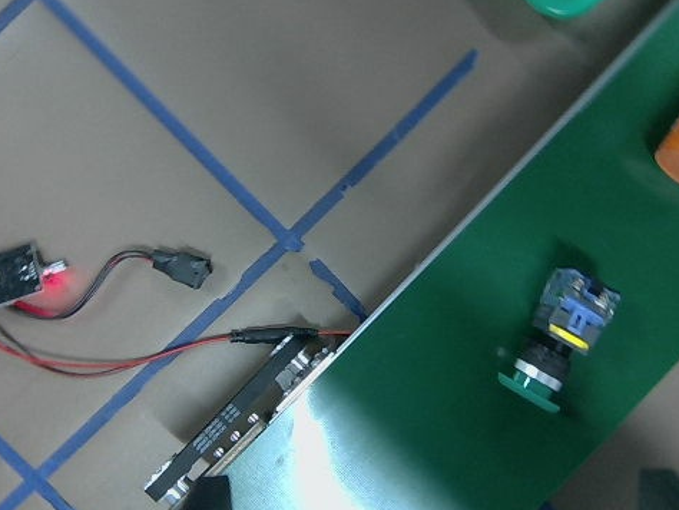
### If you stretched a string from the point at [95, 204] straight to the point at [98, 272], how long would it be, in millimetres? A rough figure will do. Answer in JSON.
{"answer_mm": 47}

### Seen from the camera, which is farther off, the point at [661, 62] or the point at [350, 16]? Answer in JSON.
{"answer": "point at [350, 16]"}

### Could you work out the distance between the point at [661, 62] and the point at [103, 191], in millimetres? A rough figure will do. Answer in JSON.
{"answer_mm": 368}

